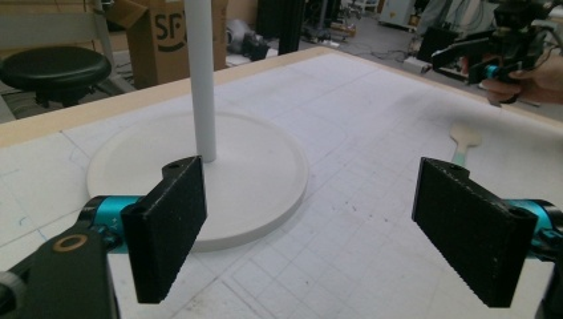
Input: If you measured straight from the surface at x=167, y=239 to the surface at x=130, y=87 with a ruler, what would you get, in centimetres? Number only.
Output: 188.6
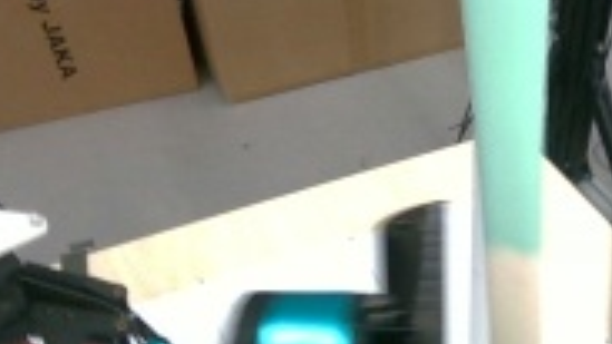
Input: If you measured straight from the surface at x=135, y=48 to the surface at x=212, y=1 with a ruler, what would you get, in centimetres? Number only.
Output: 26.3
